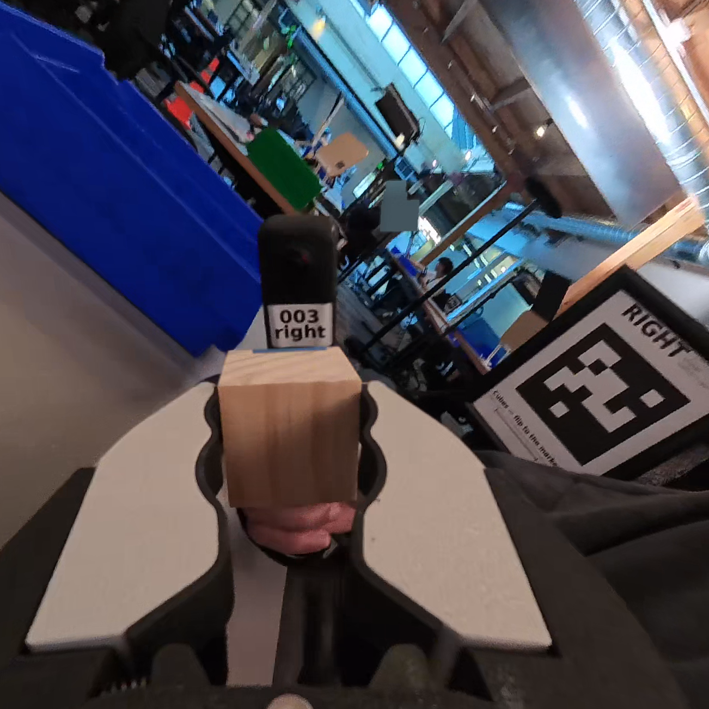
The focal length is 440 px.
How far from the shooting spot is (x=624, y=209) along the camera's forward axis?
14.458 feet

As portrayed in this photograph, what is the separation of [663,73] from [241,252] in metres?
3.902

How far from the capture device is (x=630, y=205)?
4.382m

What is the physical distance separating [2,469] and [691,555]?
0.444 metres

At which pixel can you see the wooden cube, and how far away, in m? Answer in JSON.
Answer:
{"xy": [289, 434], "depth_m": 0.119}

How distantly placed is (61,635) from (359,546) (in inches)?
1.83

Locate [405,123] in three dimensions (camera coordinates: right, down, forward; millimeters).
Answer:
(239, -1203, 2633)

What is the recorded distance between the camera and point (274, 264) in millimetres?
262

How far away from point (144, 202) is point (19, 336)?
0.148m

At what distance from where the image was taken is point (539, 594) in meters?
0.067

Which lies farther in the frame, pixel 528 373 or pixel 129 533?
pixel 528 373

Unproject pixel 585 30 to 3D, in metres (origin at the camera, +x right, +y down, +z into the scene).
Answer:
(1.563, -2.219, 3.748)

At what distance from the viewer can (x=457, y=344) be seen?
3.241m

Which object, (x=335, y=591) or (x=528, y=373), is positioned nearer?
(x=335, y=591)

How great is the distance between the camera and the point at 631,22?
3.329 meters

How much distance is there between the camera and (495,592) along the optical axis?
6.6cm

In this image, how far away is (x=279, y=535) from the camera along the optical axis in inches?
9.69
